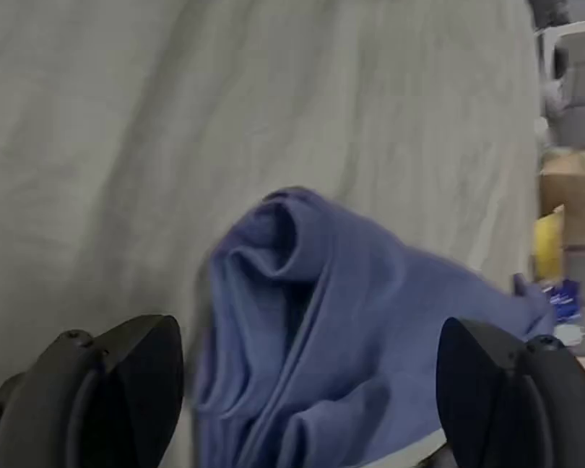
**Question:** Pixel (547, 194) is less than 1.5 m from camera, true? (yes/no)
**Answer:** Yes.

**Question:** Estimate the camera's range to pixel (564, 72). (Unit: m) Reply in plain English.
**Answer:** Looking through the camera, pixel (564, 72) is about 1.045 m away.

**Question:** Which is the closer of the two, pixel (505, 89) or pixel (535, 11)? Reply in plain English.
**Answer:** Depth-wise, of pixel (505, 89) and pixel (535, 11), the nearer is pixel (505, 89).

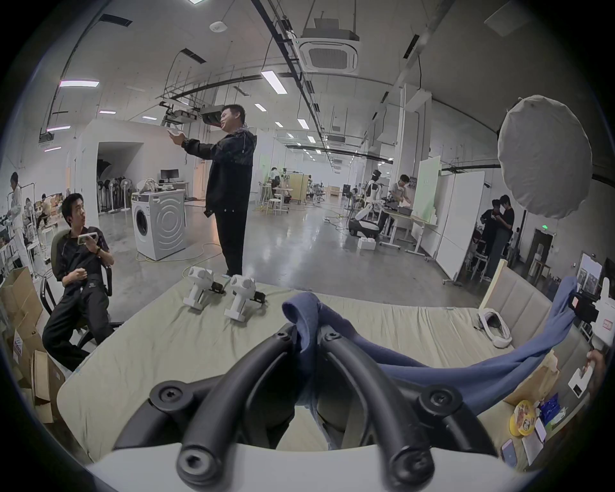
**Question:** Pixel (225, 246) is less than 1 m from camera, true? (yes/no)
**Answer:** No.

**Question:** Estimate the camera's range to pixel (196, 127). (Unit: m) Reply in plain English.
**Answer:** Looking through the camera, pixel (196, 127) is about 5.179 m away.

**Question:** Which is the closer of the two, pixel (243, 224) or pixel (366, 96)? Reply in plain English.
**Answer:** Depth-wise, of pixel (243, 224) and pixel (366, 96), the nearer is pixel (243, 224).

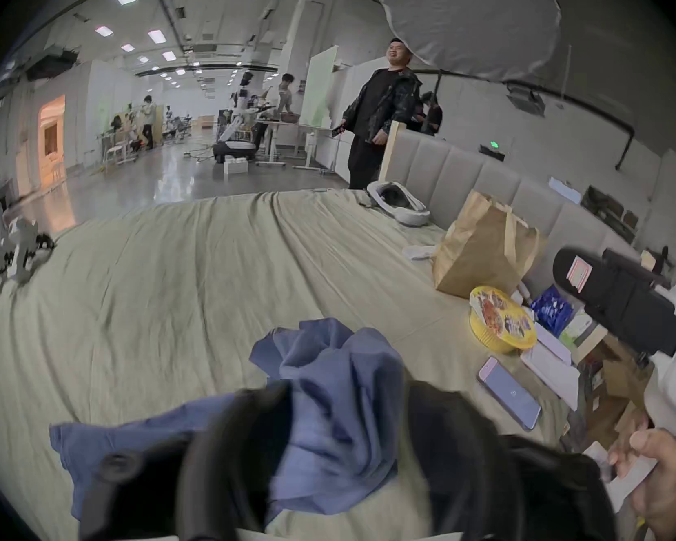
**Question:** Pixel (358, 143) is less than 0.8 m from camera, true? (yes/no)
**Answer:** No.

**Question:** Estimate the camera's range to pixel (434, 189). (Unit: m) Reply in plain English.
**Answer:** Looking through the camera, pixel (434, 189) is about 0.868 m away.

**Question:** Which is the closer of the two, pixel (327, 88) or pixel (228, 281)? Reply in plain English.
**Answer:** Depth-wise, of pixel (327, 88) and pixel (228, 281), the nearer is pixel (228, 281).

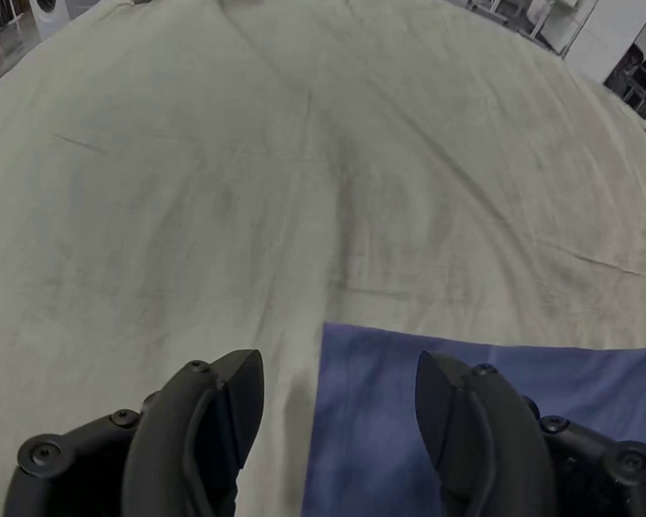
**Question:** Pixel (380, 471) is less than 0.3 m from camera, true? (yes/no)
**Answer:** Yes.

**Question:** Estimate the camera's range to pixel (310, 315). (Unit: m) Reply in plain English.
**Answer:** Looking through the camera, pixel (310, 315) is about 0.154 m away.

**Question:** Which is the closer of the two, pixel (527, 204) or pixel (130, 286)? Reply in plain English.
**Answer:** Depth-wise, of pixel (527, 204) and pixel (130, 286), the nearer is pixel (130, 286).

